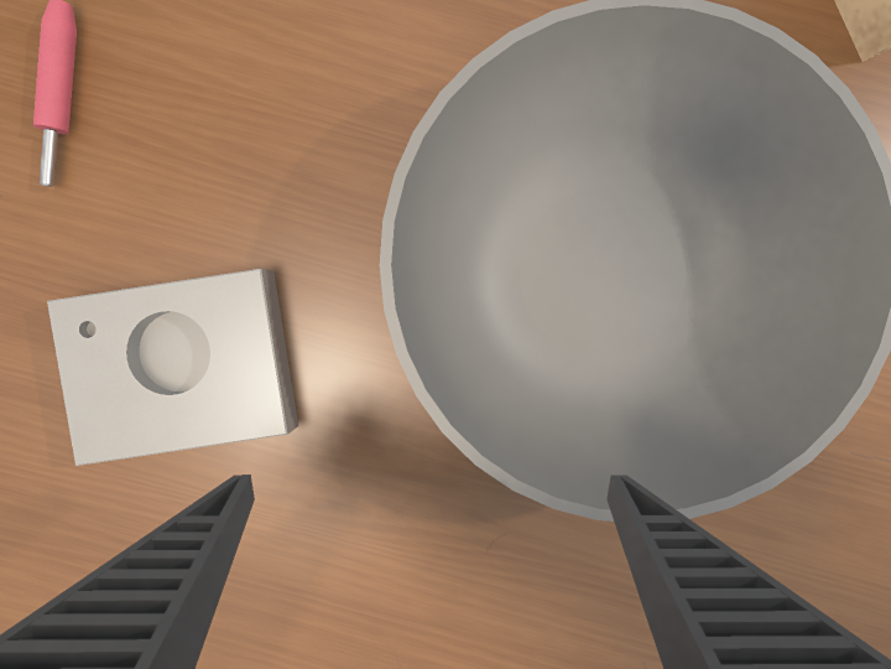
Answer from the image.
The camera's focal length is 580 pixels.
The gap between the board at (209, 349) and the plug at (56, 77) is 3.7 cm.
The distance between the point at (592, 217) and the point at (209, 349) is 13.0 cm.
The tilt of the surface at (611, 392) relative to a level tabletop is 36 deg.
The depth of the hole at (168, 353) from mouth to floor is 0.7 cm.
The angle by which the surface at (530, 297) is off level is 0 deg.
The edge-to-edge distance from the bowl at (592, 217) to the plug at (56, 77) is 11.7 cm.
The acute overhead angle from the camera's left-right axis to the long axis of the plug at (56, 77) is 84 deg.
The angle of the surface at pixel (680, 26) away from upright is 17 deg.
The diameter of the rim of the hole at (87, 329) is 0.5 cm.
